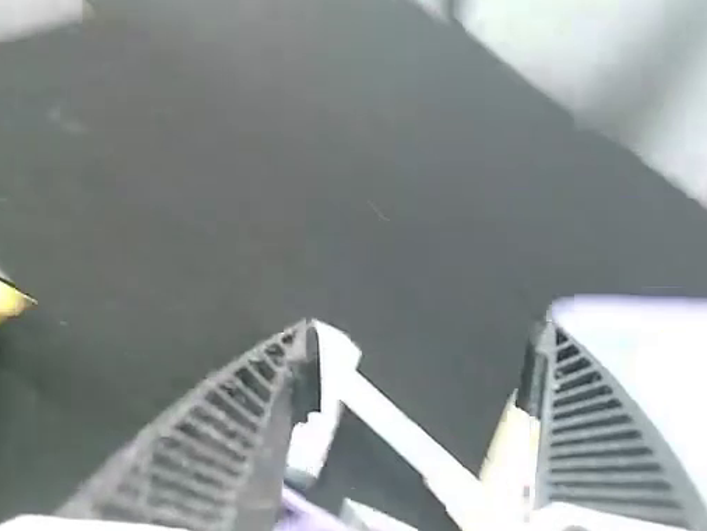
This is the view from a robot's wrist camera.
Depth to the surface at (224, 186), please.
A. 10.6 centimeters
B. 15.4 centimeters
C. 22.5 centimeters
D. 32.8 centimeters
D. 32.8 centimeters

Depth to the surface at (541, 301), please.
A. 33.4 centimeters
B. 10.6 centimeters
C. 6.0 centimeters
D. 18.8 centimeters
A. 33.4 centimeters

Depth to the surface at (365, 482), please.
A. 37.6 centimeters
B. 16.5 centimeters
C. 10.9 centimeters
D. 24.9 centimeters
D. 24.9 centimeters

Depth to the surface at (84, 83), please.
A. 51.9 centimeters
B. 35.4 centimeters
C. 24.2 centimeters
B. 35.4 centimeters

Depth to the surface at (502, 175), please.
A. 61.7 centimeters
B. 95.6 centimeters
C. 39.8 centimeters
C. 39.8 centimeters

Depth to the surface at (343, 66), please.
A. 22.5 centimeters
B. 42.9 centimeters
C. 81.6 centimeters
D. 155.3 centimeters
B. 42.9 centimeters

